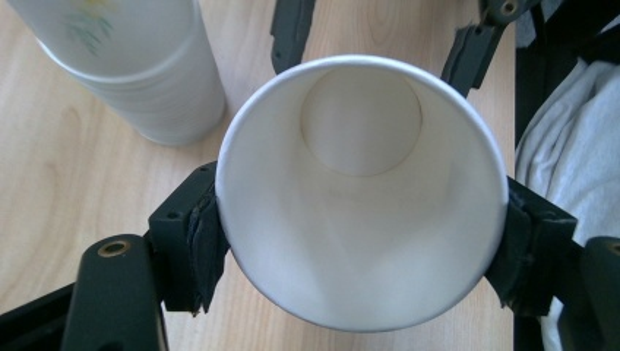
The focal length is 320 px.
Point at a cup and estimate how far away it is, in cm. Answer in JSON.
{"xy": [361, 192], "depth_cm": 14.8}
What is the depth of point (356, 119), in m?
0.15
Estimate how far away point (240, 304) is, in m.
0.22
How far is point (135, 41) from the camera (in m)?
0.13
